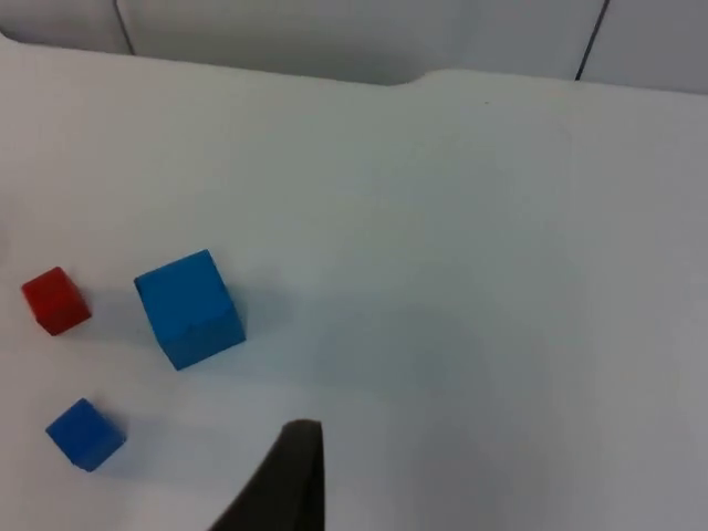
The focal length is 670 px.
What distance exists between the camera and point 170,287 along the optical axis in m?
0.424

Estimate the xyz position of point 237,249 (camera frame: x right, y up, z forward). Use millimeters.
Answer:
(-86, 26, 502)

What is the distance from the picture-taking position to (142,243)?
0.504 metres

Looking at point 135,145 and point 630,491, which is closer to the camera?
point 630,491

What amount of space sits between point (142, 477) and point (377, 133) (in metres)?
0.320

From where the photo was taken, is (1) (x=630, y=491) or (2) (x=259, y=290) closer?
(1) (x=630, y=491)

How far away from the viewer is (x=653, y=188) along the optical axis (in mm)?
528

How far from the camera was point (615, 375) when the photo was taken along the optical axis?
17.70 inches

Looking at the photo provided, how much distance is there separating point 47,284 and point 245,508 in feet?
1.354

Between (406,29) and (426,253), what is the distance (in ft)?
0.664

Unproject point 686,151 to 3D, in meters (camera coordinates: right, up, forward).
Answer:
(0.268, 0.108, 0.548)

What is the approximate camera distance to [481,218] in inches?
20.27

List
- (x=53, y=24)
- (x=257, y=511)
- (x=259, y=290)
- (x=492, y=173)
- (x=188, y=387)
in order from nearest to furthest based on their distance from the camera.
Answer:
(x=257, y=511) → (x=188, y=387) → (x=259, y=290) → (x=492, y=173) → (x=53, y=24)

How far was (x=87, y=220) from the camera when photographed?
514mm

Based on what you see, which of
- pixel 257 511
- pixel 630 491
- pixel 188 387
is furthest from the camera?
pixel 188 387

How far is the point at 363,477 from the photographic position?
41.6 cm

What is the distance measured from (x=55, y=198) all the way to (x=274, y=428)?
0.843 feet

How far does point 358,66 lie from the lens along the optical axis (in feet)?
2.008

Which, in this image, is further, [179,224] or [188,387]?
[179,224]

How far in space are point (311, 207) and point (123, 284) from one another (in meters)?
0.150

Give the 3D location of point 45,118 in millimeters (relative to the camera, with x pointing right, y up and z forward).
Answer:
(-255, 138, 567)

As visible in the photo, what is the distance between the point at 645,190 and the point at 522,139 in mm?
103

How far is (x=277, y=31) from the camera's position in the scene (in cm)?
59.0
